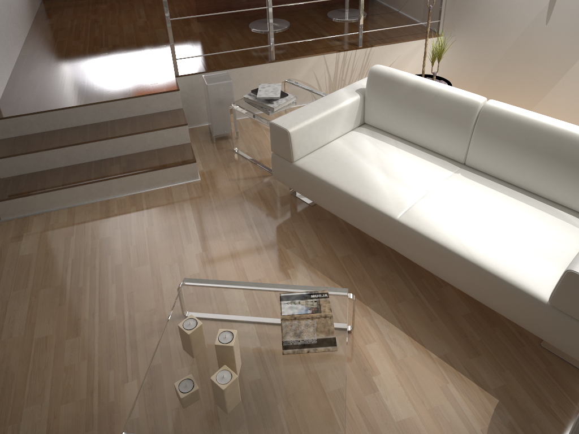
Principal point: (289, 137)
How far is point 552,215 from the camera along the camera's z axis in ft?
7.42

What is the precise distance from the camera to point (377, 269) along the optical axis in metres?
2.55

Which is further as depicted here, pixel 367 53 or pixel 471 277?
pixel 367 53

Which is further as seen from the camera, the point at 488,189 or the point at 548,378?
the point at 488,189

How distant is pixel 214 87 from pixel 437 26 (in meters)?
2.10

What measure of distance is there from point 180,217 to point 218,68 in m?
1.32

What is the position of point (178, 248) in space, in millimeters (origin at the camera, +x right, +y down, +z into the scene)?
(-614, 614, 2735)

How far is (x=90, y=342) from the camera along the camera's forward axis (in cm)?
223

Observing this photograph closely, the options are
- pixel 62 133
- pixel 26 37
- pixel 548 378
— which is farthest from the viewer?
pixel 26 37

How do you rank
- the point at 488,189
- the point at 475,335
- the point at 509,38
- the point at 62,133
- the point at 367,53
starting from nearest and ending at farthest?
1. the point at 475,335
2. the point at 488,189
3. the point at 62,133
4. the point at 509,38
5. the point at 367,53

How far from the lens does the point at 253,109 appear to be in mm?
3293

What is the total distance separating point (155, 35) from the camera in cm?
454

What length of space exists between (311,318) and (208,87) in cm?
199

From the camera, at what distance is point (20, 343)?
2236mm

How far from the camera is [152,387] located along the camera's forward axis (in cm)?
176

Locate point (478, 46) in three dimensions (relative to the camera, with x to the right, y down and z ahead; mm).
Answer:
(1474, -715, 3858)

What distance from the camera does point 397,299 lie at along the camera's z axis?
2376mm

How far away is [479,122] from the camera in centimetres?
253

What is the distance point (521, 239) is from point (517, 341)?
45cm

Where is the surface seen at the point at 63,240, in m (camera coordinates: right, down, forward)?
(-1.29, 0.59, 2.83)

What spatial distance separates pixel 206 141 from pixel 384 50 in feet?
5.51

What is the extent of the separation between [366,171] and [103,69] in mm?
2355

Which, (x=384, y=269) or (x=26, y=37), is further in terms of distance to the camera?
(x=26, y=37)
